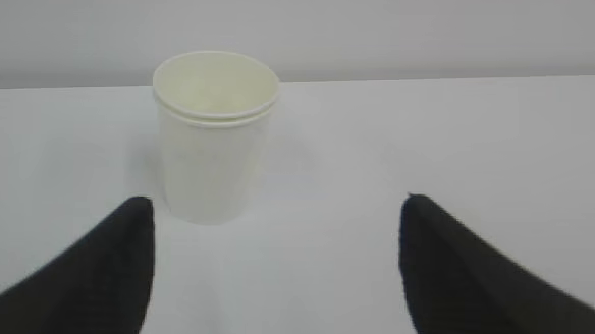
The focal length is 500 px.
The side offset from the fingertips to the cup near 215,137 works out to 3.1 cm left.
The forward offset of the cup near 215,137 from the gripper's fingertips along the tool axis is 13.1 cm.
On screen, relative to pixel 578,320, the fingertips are higher.
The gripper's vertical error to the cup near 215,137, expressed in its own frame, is 3.7 cm down.
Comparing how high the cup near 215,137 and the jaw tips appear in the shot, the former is higher.
